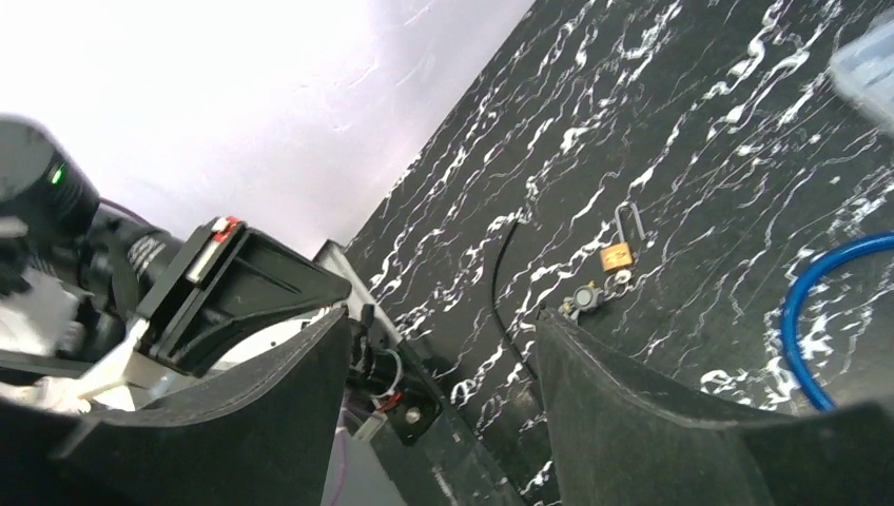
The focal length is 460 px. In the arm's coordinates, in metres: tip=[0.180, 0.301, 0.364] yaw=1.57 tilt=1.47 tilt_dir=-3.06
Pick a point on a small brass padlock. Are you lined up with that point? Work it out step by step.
Small brass padlock: pixel (616, 255)
Going straight down, the gripper lands at: (685, 453)
Error right in the picture ≈ -0.013 m
Error up in the picture ≈ 0.198 m
Picture right, in the arm's axes = (cos(yaw), sin(yaw)) = (cos(1.57), sin(1.57)) = (0.001, 1.000)
Picture up, in the arm's axes = (-sin(yaw), cos(yaw)) = (-1.000, 0.001)
Move = error right · picture right + error up · picture up = -0.013 · (0.001, 1.000) + 0.198 · (-1.000, 0.001) = (-0.198, -0.013) m
New position = tip + move = (0.180, 0.301) + (-0.198, -0.013) = (-0.018, 0.288) m
Distance to move = √((-0.198)² + (-0.013)²) = 0.198 m
Lined up (within 0.02 m)? 0.198 ≥ 0.02, so no
